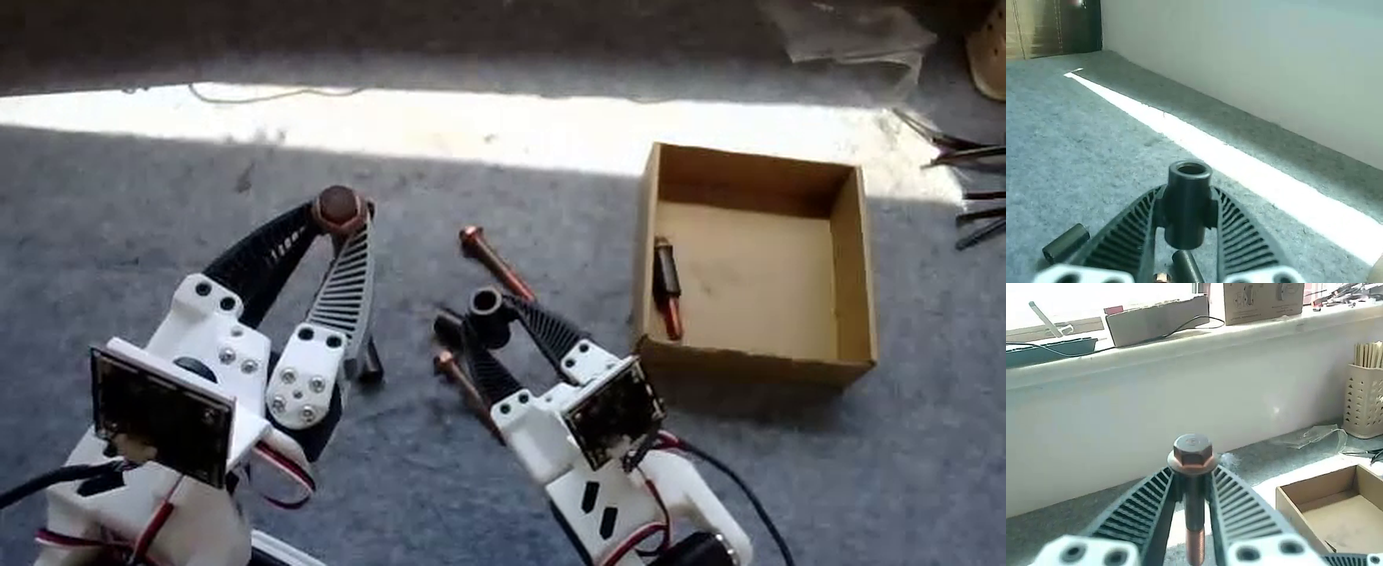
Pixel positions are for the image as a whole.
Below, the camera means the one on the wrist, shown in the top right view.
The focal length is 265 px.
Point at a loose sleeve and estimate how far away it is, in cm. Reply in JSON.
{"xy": [1065, 243], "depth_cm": 22.4}
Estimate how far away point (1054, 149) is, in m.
0.345
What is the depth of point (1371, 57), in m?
0.380
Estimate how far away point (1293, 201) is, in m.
0.328
